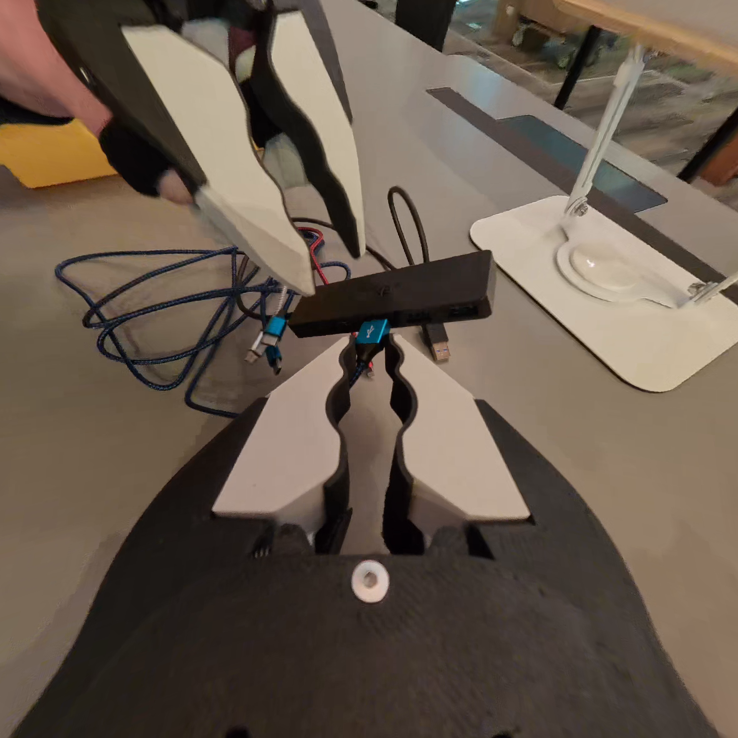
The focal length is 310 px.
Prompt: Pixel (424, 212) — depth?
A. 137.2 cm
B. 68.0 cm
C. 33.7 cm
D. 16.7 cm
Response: C.

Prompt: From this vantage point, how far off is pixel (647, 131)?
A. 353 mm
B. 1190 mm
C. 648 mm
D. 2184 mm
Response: D.

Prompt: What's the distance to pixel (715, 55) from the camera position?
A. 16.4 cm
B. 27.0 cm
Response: A.

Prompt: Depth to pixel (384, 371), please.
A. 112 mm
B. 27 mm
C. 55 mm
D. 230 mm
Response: D.

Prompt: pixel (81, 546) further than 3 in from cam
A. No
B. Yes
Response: B.

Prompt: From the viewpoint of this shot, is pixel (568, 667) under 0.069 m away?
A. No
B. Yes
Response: B.

